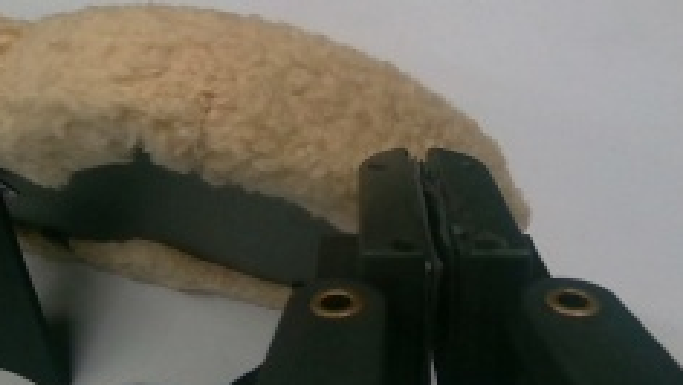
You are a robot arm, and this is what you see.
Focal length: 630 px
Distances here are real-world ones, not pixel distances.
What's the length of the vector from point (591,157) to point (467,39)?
A string stretched from point (591,157) to point (467,39) would measure 0.094m.

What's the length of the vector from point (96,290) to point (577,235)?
A string stretched from point (96,290) to point (577,235) would measure 0.173m.

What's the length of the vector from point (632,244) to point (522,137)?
A string stretched from point (632,244) to point (522,137) would measure 0.063m.

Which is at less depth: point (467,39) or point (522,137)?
Between point (467,39) and point (522,137), the lens is nearest to point (522,137).

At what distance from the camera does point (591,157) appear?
The depth of point (591,157) is 0.248m.

